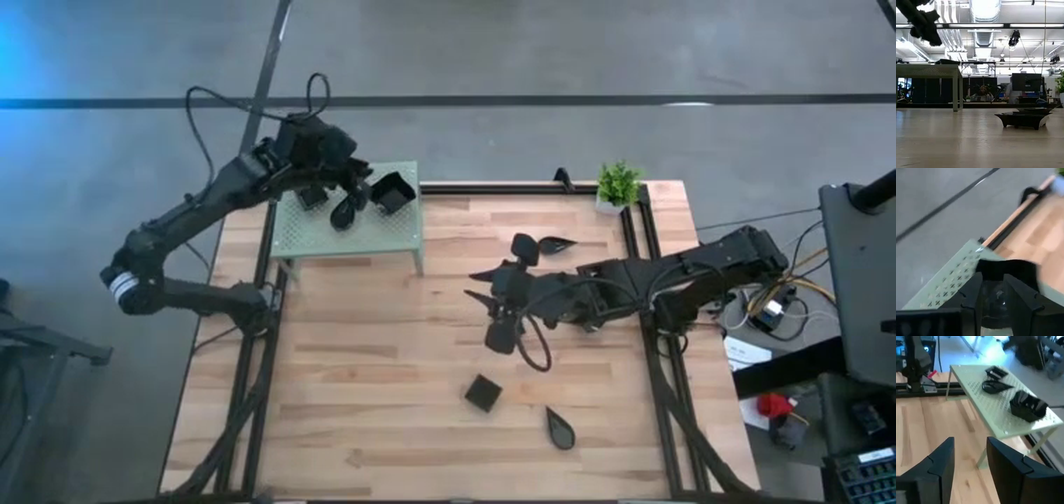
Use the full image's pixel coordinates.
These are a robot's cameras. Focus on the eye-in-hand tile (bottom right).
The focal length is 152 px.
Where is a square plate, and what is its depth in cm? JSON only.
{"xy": [1028, 405], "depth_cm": 39.6}
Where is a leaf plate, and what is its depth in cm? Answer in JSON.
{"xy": [995, 386], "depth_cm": 44.5}
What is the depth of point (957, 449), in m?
0.47
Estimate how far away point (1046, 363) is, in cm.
357.7
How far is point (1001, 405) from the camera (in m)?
0.41
